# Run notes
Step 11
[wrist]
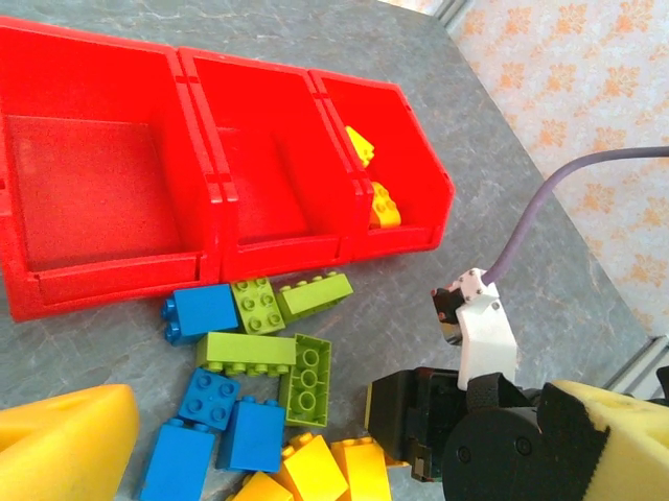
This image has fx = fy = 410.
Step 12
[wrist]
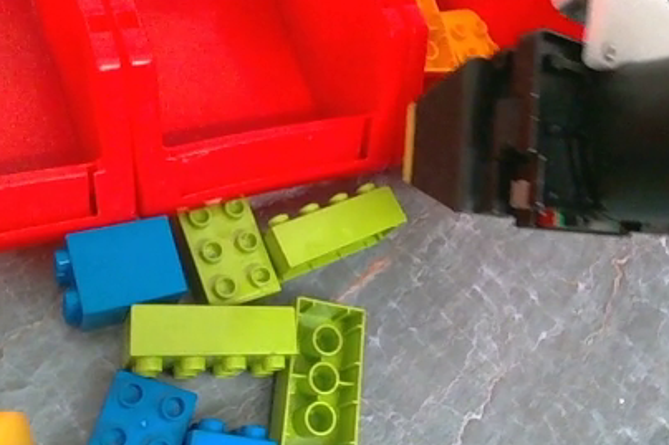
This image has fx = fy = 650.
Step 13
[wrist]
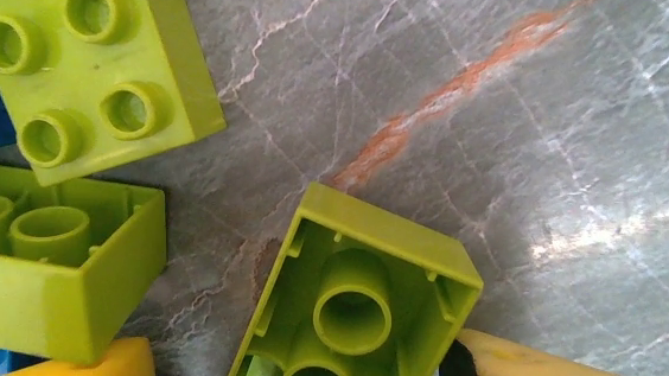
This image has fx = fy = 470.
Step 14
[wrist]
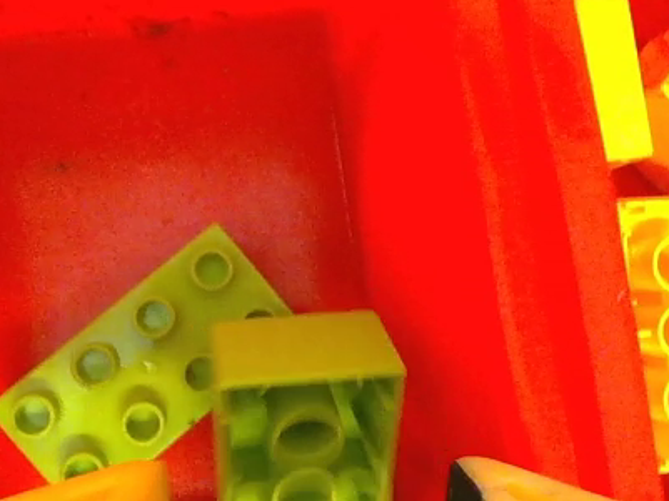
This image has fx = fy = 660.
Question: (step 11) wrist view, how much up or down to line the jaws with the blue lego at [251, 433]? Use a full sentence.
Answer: In the wrist camera image, the vertical offset of the blue lego at [251, 433] from the gripper's pointing line is 14.2 cm down.

